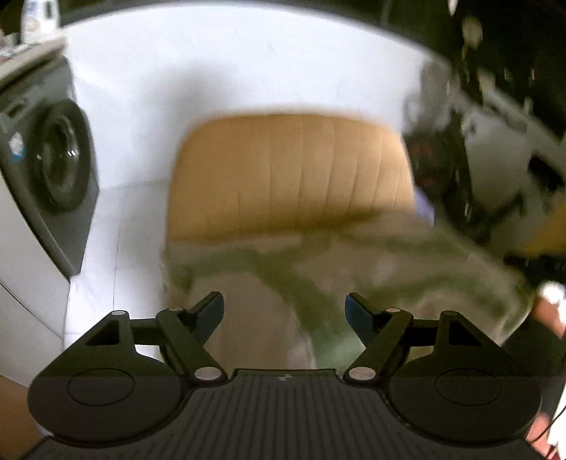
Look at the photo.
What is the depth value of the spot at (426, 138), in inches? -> 53.9 inches
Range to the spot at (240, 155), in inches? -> 13.3 inches
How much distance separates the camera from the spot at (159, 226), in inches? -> 46.4 inches
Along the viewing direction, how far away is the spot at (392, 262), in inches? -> 10.8 inches
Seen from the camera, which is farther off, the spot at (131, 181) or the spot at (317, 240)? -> the spot at (131, 181)
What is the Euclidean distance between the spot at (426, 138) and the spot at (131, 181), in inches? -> 69.5 inches
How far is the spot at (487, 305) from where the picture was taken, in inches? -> 9.3 inches
